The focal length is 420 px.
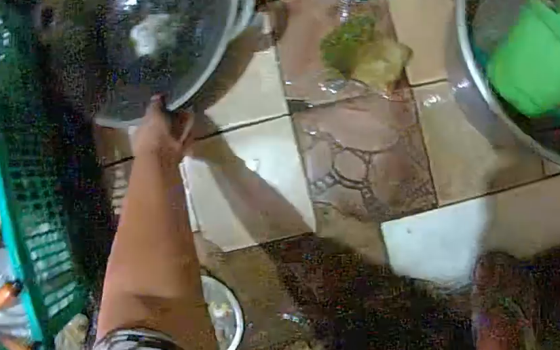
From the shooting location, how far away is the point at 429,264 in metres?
0.640

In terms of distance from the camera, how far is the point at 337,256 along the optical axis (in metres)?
0.674

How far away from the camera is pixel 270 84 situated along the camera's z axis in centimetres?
67.6

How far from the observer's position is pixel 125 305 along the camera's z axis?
32.0 centimetres

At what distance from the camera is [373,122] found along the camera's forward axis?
2.120ft

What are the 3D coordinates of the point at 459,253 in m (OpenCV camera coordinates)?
(0.291, 0.129, 0.631)

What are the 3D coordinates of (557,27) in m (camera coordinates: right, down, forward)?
(0.377, -0.211, 0.461)

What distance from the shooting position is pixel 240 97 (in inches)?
27.18

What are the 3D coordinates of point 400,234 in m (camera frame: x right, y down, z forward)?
(0.191, 0.095, 0.644)

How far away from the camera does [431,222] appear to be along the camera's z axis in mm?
633

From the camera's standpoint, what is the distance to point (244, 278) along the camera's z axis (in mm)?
708

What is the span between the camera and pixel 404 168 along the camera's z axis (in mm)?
642
